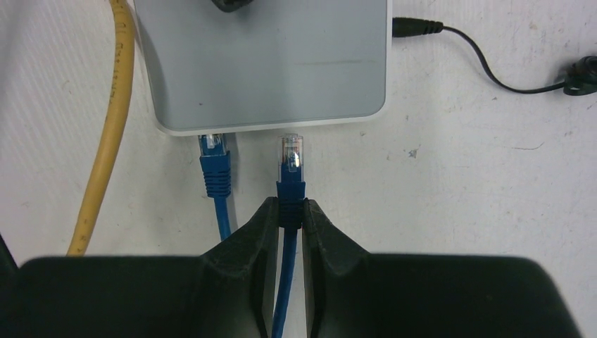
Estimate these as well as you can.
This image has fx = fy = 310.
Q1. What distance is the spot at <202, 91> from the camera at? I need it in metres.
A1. 0.13

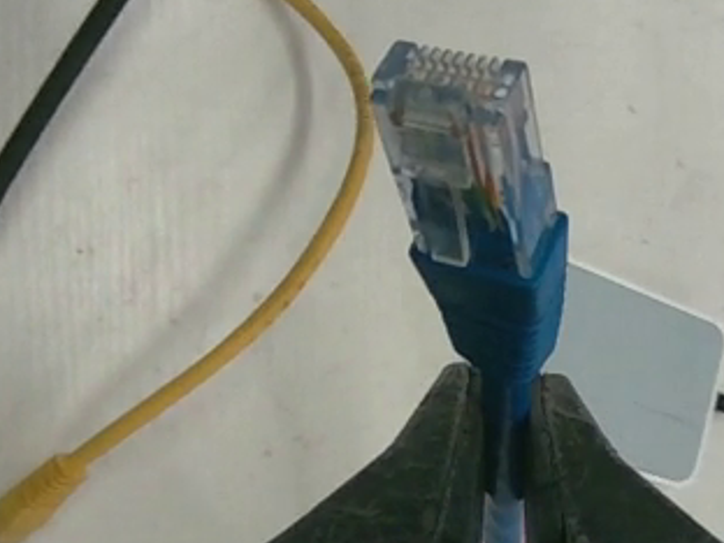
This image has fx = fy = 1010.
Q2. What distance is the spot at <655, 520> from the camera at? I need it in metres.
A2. 0.09

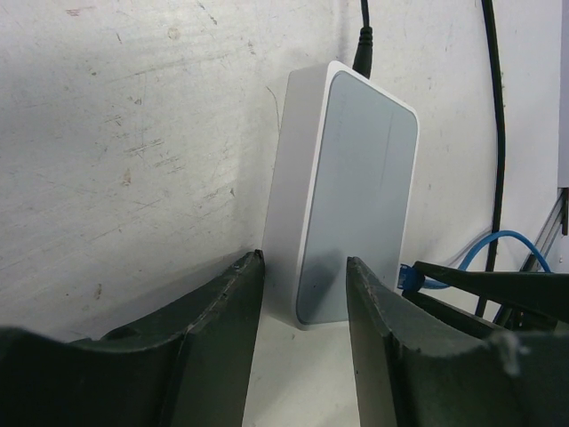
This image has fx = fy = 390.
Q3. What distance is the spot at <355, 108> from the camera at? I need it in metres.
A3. 0.15

